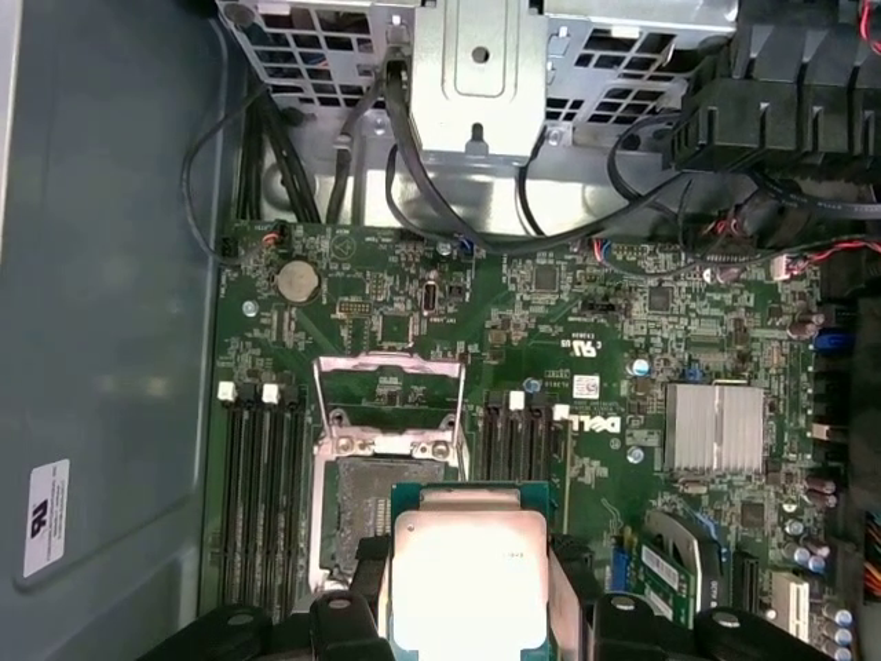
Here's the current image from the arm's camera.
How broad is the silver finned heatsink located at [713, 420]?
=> ~1.8 inches
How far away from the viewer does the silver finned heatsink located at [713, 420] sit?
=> ~10.3 inches
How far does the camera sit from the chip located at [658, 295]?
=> ~10.8 inches
